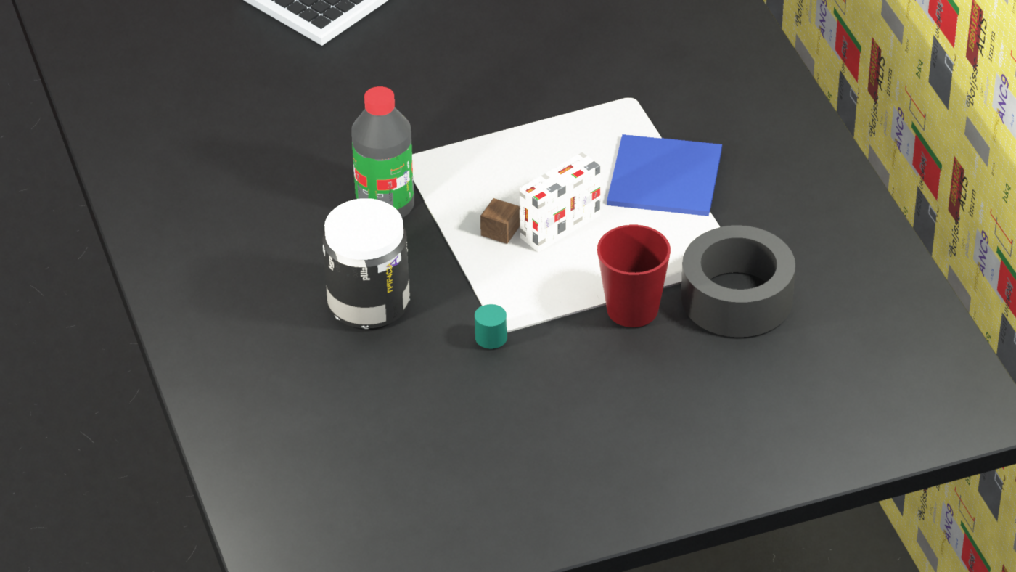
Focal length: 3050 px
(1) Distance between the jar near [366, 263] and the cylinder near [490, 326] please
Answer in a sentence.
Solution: Measured point to point, the jar near [366, 263] and the cylinder near [490, 326] are 0.14 m apart.
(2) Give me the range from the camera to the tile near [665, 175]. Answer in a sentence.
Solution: The camera is separated from the tile near [665, 175] by 3.21 m.
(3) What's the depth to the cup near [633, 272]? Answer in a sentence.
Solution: Relative to the camera, the cup near [633, 272] sits at a depth of 3.07 m.
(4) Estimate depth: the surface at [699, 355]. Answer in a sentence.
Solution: The camera sees the surface at [699, 355] at a depth of 3.03 m.
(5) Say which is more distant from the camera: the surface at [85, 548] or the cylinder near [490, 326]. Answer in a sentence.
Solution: Of the pair the surface at [85, 548] and the cylinder near [490, 326], the one farther out is the surface at [85, 548].
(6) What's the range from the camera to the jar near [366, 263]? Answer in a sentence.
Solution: From where the picture was taken, the jar near [366, 263] is about 2.99 m away.
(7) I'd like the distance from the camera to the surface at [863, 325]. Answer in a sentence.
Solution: The depth of the surface at [863, 325] is 3.05 m.
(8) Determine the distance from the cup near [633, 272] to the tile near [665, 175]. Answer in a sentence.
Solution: In the real scene, the cup near [633, 272] and the tile near [665, 175] are separated by 0.17 m, point to point.
